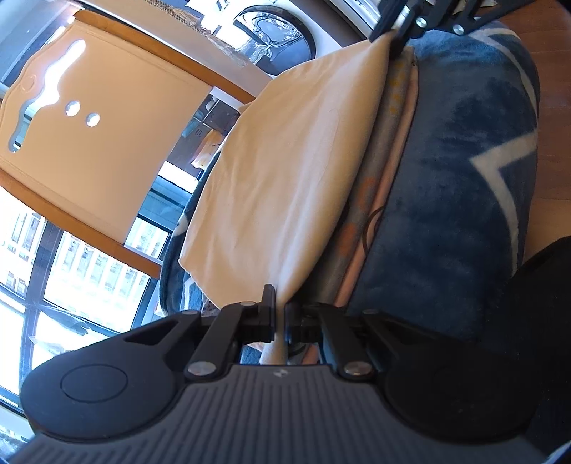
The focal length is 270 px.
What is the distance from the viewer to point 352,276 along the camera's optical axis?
14.5 cm

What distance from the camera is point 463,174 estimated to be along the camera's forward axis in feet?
0.40

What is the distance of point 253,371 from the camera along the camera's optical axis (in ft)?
0.20

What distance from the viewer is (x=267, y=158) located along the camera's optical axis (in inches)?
8.18

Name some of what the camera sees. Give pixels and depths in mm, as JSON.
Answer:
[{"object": "tan cloth", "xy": [286, 171], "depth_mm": 183}, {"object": "blue blanket", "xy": [464, 178], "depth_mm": 120}]

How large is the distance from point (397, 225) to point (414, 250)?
0.061 ft

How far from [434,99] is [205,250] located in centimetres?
22.3

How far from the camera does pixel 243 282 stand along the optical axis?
0.18m

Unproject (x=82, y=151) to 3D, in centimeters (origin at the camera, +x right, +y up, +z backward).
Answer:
(-31.4, 13.1, -32.2)

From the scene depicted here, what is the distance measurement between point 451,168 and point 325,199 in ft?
0.26

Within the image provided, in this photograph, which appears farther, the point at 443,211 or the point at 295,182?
the point at 295,182

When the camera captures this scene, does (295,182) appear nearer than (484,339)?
No

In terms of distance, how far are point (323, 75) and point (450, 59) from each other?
113mm

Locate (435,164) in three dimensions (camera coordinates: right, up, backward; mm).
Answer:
(92, 42, -136)

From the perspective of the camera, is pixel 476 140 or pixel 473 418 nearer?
pixel 473 418

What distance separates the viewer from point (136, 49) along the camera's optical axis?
12.65 inches

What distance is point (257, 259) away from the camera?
0.583 ft

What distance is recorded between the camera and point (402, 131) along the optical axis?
15.5 centimetres
